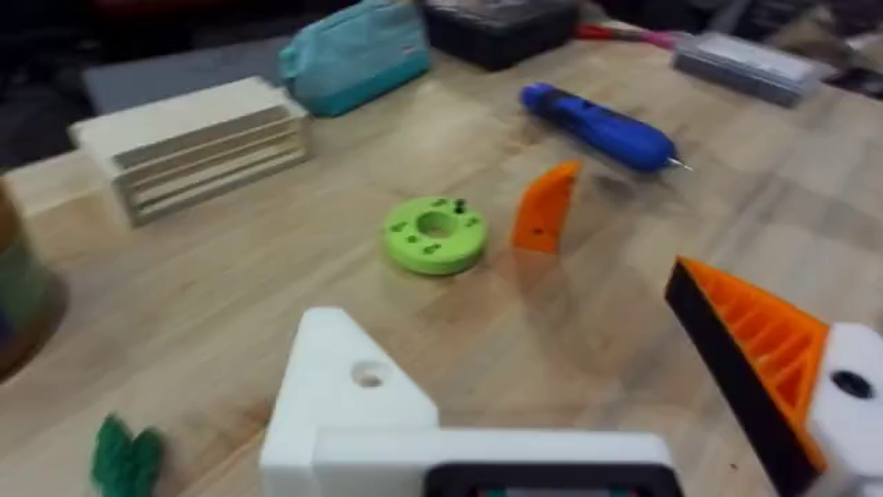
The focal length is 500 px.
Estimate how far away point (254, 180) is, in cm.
50.2
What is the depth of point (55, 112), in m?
2.155
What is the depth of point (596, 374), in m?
0.353
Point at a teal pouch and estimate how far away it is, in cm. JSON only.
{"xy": [356, 54], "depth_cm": 61.4}
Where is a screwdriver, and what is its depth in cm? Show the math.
Position in the image: (624, 137)
Edge pixels: (595, 148), (616, 113)
Size in the image = sqrt((616 - 595)^2 + (148 - 113)^2) = 41 px
Actual size ≈ 4.4 cm
Depth = focal length * actual size / size in the image = 500 * 4.4 / 41 = 53.7 cm
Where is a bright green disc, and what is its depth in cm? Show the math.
Position in the image: (433, 228)
Edge pixels: (382, 236), (486, 236)
Size in the image = 486 - 382 = 104 px
Actual size ≈ 8.7 cm
Depth = focal length * actual size / size in the image = 500 * 8.7 / 104 = 41.8 cm
